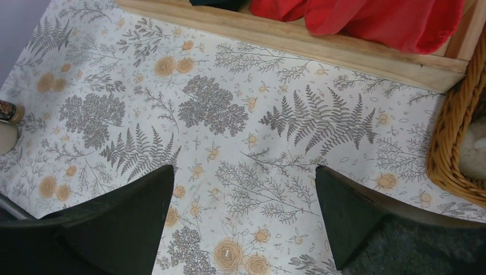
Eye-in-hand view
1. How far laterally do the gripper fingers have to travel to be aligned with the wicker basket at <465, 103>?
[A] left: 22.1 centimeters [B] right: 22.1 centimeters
[B]
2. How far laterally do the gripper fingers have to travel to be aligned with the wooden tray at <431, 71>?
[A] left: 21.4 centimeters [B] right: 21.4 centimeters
[B]
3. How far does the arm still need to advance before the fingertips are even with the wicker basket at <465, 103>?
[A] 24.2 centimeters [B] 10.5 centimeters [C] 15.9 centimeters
[B]
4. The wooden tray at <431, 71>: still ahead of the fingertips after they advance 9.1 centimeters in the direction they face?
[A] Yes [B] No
[A]
